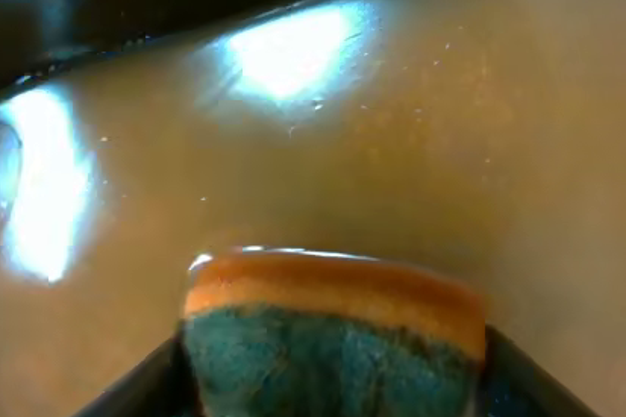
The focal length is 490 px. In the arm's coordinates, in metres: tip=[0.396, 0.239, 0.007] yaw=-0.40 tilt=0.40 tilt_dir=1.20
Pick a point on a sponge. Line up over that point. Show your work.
Sponge: at (332, 307)
Where the gripper would land: (335, 354)
Error right in the image ≈ 0.000 m
Error up in the image ≈ 0.014 m
Image right, in the arm's axes = (cos(yaw), sin(yaw)) = (cos(-0.40), sin(-0.40)) = (0.921, -0.389)
Image up, in the arm's axes = (-sin(yaw), cos(yaw)) = (0.389, 0.921)
Move = error right × image right + error up × image up = 0.000 × (0.921, -0.389) + 0.014 × (0.389, 0.921) = (0.005, 0.013) m
New position = tip + move = (0.396, 0.239) + (0.005, 0.013) = (0.401, 0.252) m
Distance to move = √(0.005² + 0.013²) = 0.014 m
Lined up to begin with (within 0.02 m)? 0.014 < 0.02, so yes
